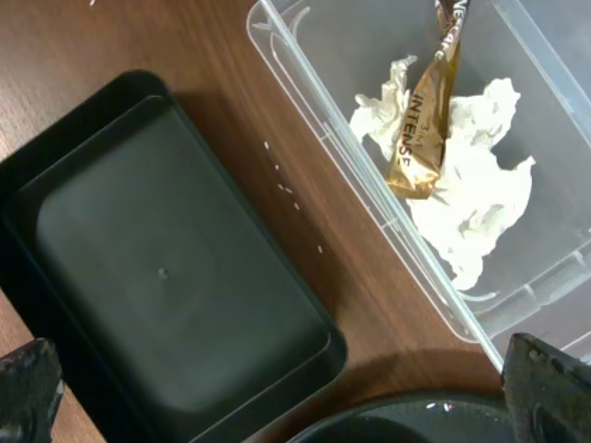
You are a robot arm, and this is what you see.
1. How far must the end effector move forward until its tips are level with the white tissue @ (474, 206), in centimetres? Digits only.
23.4
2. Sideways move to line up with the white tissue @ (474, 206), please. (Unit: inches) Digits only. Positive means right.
5.5
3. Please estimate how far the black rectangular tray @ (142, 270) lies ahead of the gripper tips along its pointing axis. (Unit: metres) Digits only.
0.235
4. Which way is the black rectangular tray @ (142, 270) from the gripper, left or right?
left
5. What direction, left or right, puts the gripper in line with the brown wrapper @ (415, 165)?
right
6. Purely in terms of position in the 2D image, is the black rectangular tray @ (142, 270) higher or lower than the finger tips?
higher
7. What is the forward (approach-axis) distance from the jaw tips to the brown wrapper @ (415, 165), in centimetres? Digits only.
24.0
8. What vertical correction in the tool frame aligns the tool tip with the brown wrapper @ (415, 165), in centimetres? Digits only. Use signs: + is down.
5.2
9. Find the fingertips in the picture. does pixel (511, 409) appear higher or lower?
lower
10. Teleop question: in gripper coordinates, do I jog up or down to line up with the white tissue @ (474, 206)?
down
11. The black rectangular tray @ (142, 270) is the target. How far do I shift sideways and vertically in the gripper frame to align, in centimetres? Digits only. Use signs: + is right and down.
(-11.6, 14.2)
